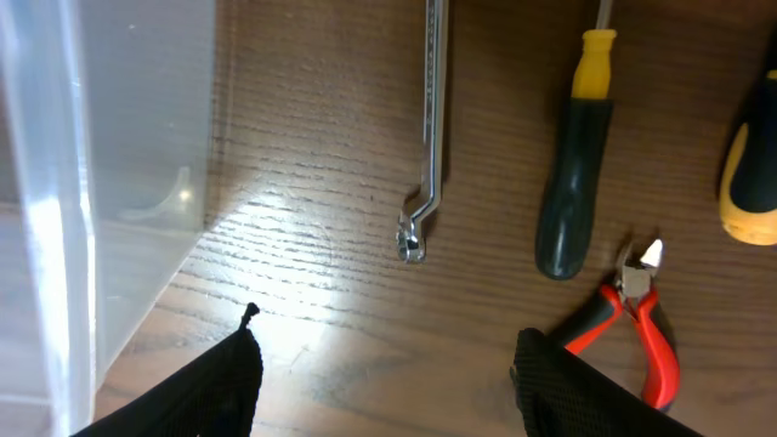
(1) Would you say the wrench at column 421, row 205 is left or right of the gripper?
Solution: right
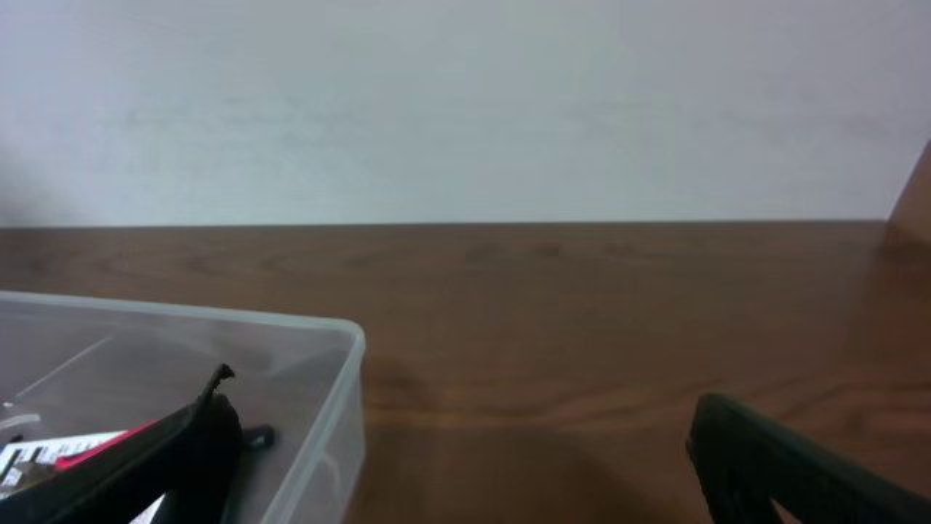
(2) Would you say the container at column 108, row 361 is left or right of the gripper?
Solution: left
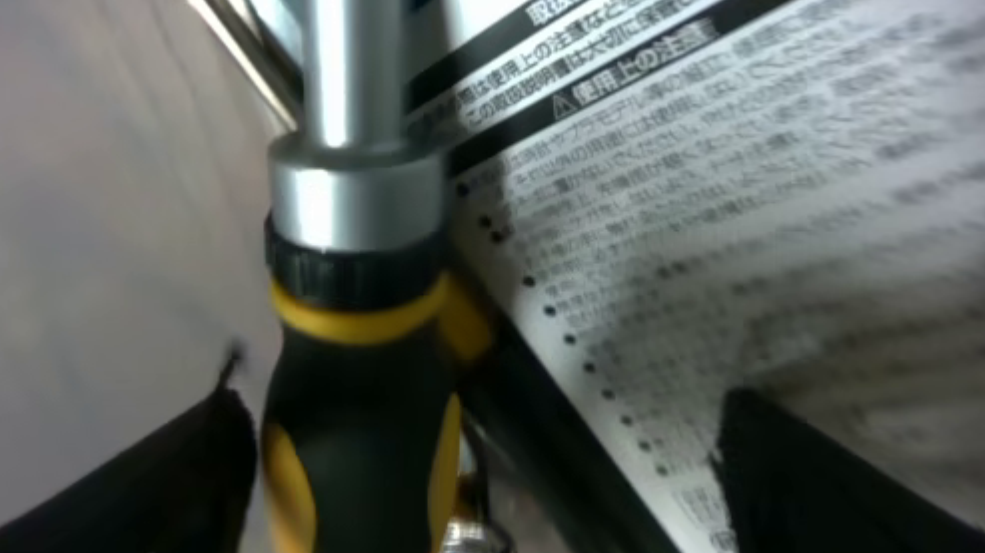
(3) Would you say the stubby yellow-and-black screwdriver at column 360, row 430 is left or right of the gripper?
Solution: left
